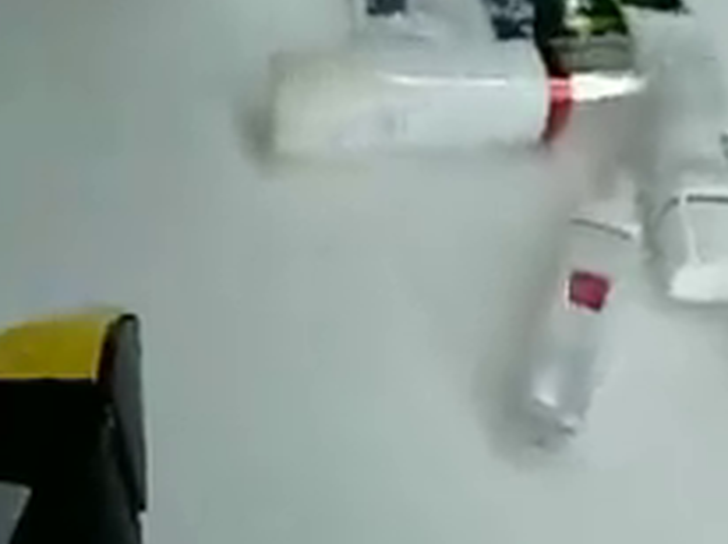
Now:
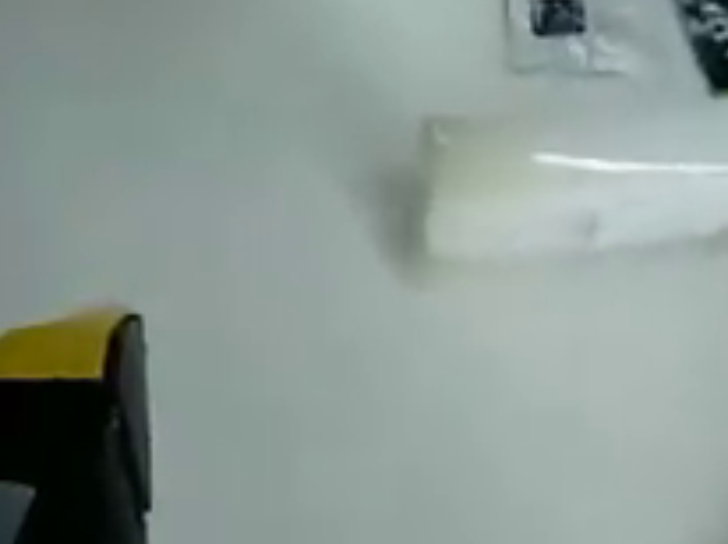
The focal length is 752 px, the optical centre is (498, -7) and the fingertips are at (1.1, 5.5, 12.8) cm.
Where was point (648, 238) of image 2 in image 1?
[443, 141]
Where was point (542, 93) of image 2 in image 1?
[366, 46]
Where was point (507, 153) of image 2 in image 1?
[331, 74]
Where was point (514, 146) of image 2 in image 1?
[336, 69]
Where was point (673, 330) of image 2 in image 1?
[464, 211]
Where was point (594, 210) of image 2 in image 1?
[394, 109]
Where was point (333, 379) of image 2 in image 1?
[203, 239]
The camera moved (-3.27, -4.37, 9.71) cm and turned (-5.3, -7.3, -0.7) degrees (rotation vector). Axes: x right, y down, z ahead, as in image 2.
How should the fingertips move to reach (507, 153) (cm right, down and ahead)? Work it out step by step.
In image 1: (331, 74)
Lens distortion: small
With the camera's turn undone = (331, 74) rotated by (5.3, 7.3, 0.7) degrees = (429, 2)
Disparity in y = 2 - 153 = -151 px
Pixels from centre = 2 - (-7) = 9 px
Depth = (focal length * move down - pixels from centre * move ahead) / disparity = (752 * (-4.37) - 9 * 9.71) / (-151) = (-3286.24 - 87.39) / (-151) = -3373.63 / (-151) = 22.3 cm
Right of the camera = (x - centre x) * depth / focal length = (507 - 498) * 22.3 / 752 = 0.3 cm
Down from the camera = (y - centre y) * depth / focal length = (153 - (-7)) * 22.3 / 752 = 4.7 cm
From the fingertips = (right, down, depth) - fingertips = (0.3, 4.7, 22.3) - (1.1, 5.5, 12.8) = (-0.8, -0.8, 9.5) cm
Between the fingers? no
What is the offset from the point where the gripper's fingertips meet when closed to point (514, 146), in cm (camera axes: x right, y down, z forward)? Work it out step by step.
In image 1: (336, 69)
Lens distortion: small
With the camera's turn undone = (336, 69) rotated by (5.3, 7.3, 0.7) degrees = (434, -3)
Disparity in y = -3 - 146 = -149 px
Pixels from centre = -3 - (-7) = 4 px
Depth = (focal length * move down - pixels from centre * move ahead) / disparity = (752 * (-4.37) - 4 * 9.71) / (-149) = (-3286.24 - 38.84) / (-149) = -3325.08 / (-149) = 22.3 cm
Right of the camera = (x - centre x) * depth / focal length = (514 - 498) * 22.3 / 752 = 0.5 cm
Down from the camera = (y - centre y) * depth / focal length = (146 - (-7)) * 22.3 / 752 = 4.5 cm
From the fingertips = (right, down, depth) - fingertips = (0.5, 4.5, 22.3) - (1.1, 5.5, 12.8) = (-0.6, -1.0, 9.5) cm
Between the fingers? no
